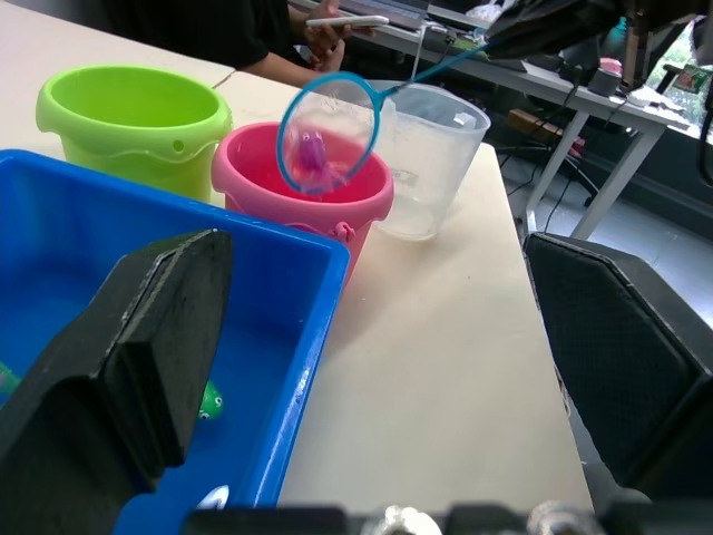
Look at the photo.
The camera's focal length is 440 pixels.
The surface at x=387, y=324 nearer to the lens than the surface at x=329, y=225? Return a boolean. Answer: false
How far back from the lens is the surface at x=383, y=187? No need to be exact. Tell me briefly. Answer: 11 inches, roughly.
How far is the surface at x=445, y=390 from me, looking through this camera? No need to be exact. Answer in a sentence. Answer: The depth is 11 inches.
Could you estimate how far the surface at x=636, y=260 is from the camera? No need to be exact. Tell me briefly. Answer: Looks like 3 inches.
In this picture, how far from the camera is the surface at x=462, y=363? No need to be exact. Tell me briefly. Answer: Roughly 12 inches.
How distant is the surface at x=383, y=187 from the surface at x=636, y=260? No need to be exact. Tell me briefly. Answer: ~9 inches
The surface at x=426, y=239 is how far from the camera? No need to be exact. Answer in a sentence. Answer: I'd say 17 inches.
